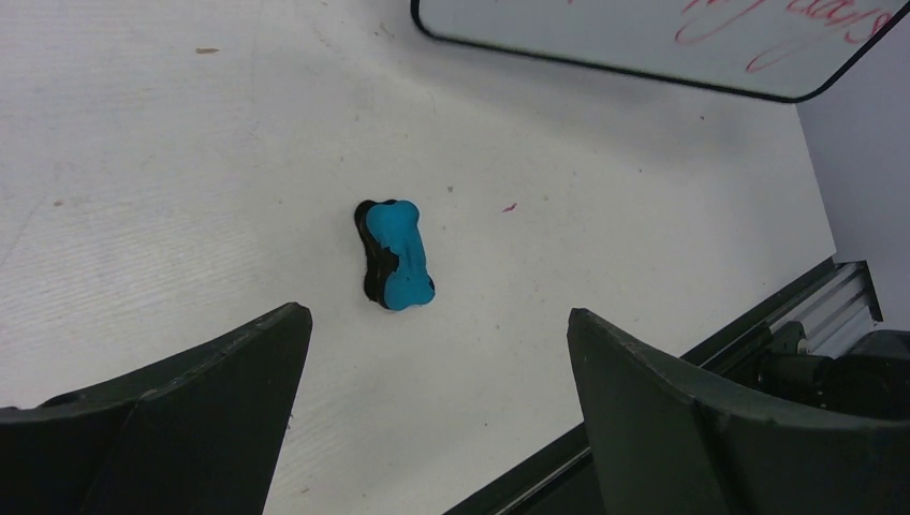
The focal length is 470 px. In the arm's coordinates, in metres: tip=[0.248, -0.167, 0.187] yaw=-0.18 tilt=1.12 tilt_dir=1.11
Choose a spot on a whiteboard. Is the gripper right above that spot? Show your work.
Whiteboard: pixel (768, 48)
Going straight down, the gripper lands at: (313, 326)
Offset right in the picture ≈ 0.245 m
Offset up in the picture ≈ 0.180 m
Picture right, in the arm's axes = (cos(yaw), sin(yaw)) = (cos(-0.18), sin(-0.18)) = (0.984, -0.179)
Picture up, in the arm's axes = (-sin(yaw), cos(yaw)) = (0.179, 0.984)
Move = offset right · picture right + offset up · picture up = 0.245 · (0.984, -0.179) + 0.180 · (0.179, 0.984) = (0.273, 0.133) m
New position = tip + move = (0.248, -0.167) + (0.273, 0.133) = (0.521, -0.034) m
Length of the move = √(0.273² + 0.133²) = 0.304 m
Lined up (within 0.02 m)? 0.304 ≥ 0.02, so no
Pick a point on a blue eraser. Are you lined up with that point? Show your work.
Blue eraser: pixel (399, 287)
Going straight down, the gripper lands at: (313, 326)
Offset right in the picture ≈ 0.051 m
Offset up in the picture ≈ 0.027 m
Picture right, in the arm's axes = (cos(yaw), sin(yaw)) = (cos(-0.18), sin(-0.18)) = (0.984, -0.179)
Picture up, in the arm's axes = (-sin(yaw), cos(yaw)) = (0.179, 0.984)
Move = offset right · picture right + offset up · picture up = 0.051 · (0.984, -0.179) + 0.027 · (0.179, 0.984) = (0.055, 0.017) m
New position = tip + move = (0.248, -0.167) + (0.055, 0.017) = (0.303, -0.150) m
Length of the move = √(0.055² + 0.017²) = 0.058 m
Lined up (within 0.02 m)? 0.058 ≥ 0.02, so no
